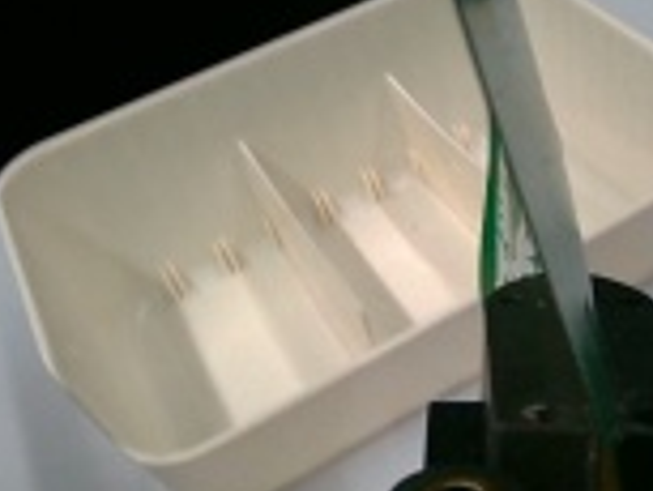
Input: Can you estimate how far pixel (53, 467) is from pixel (151, 463) (centimeters)? Just the number.
Output: 9.8
Input: Pixel (437, 211) vs pixel (620, 458): how much deeper into the scene is the first (centimeters)? Just the number.
Output: 35.5
Input: checking depth order, pixel (151, 463) or pixel (574, 66) nearer the camera?
Output: pixel (151, 463)
Input: What distance separates pixel (646, 125) from the camera (centimeters)? Just the number.
Output: 34.7
Input: How distant is pixel (377, 369) from pixel (437, 211) (centimeters)? Just the number.
Output: 13.1
